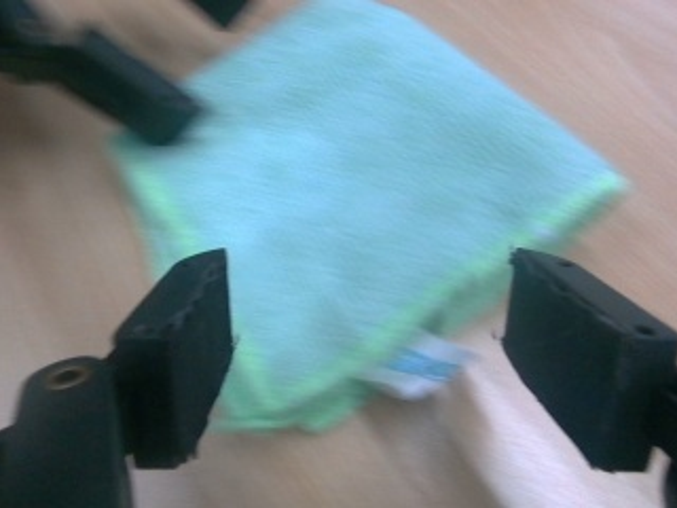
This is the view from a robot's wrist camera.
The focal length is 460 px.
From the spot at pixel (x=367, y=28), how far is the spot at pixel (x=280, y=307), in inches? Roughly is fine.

Between the spot at pixel (x=367, y=28) and the spot at pixel (x=280, y=307), the distance is 4 inches.

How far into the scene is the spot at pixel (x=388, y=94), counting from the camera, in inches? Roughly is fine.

The camera is separated from the spot at pixel (x=388, y=94) by 7 inches.

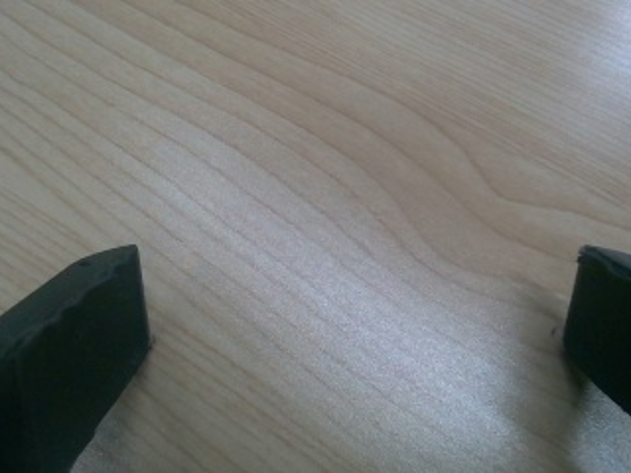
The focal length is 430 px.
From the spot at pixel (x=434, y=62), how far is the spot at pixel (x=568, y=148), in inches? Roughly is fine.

Between the spot at pixel (x=434, y=62) and the spot at pixel (x=568, y=148), the distance is 2 inches.

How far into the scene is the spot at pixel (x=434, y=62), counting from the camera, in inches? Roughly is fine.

The camera is separated from the spot at pixel (x=434, y=62) by 5 inches.

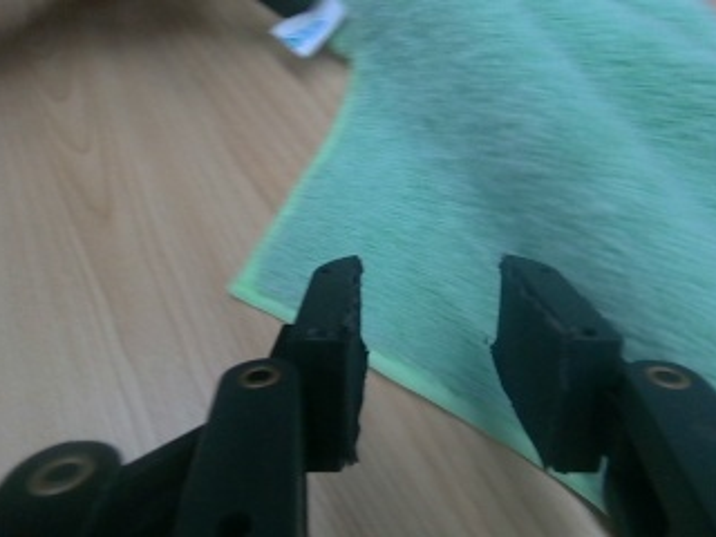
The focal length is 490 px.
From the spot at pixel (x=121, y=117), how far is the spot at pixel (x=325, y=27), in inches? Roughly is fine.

Between the spot at pixel (x=121, y=117) and the spot at pixel (x=325, y=27), the distance is 4 inches.

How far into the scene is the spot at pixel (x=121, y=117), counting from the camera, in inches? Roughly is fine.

The camera is separated from the spot at pixel (x=121, y=117) by 9 inches.

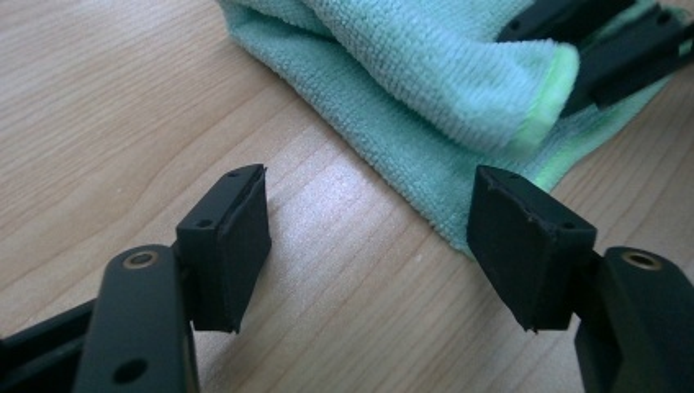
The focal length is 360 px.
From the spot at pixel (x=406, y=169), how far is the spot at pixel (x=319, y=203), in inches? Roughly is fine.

Between the spot at pixel (x=406, y=169) and the spot at pixel (x=319, y=203), the distance is 1 inch.

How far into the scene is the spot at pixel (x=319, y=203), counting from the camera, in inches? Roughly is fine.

The camera is separated from the spot at pixel (x=319, y=203) by 4 inches.

